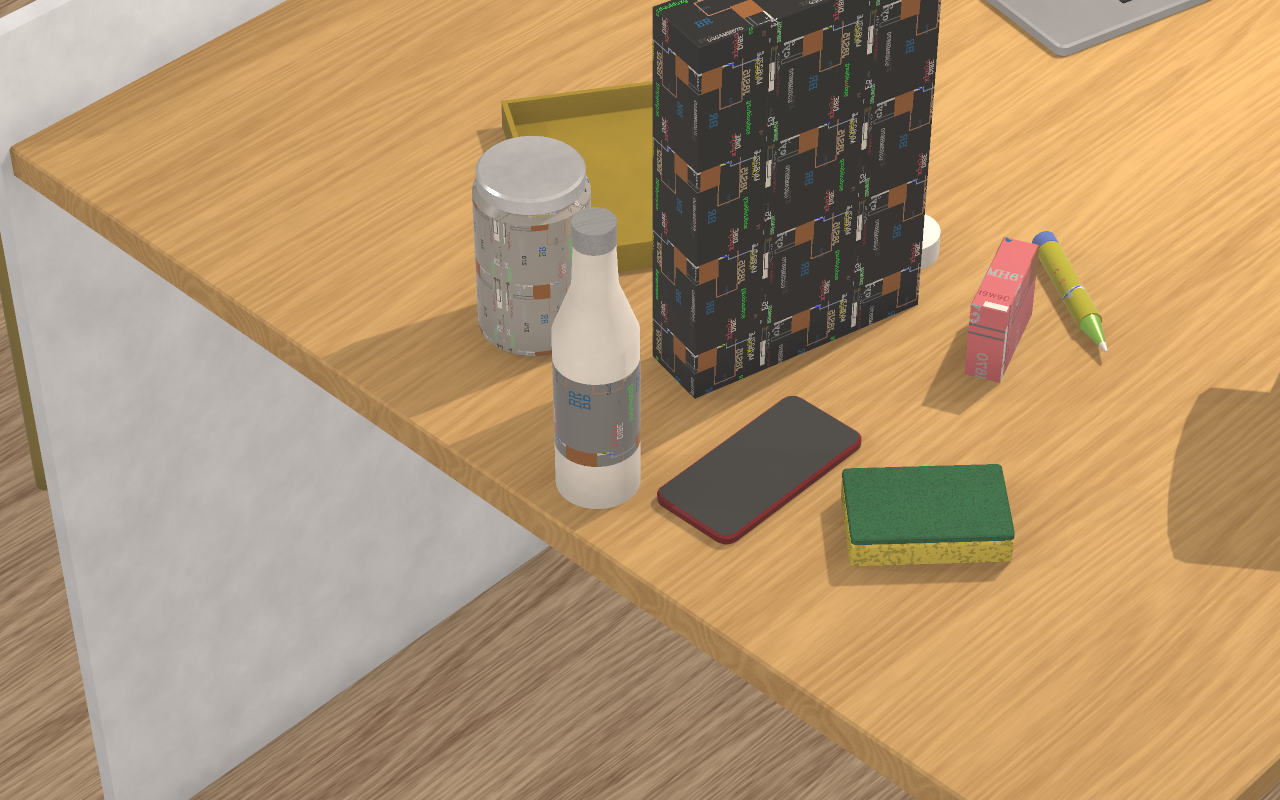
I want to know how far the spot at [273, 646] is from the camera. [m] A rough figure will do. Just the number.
3.0
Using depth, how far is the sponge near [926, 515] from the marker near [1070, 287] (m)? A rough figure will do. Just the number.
0.3
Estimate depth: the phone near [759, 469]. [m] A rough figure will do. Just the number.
2.1
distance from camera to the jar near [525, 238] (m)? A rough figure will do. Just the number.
2.1
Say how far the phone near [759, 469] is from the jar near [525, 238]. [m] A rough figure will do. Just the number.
0.2
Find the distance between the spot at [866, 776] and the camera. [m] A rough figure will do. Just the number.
3.0
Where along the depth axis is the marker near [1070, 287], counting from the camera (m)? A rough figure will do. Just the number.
2.2
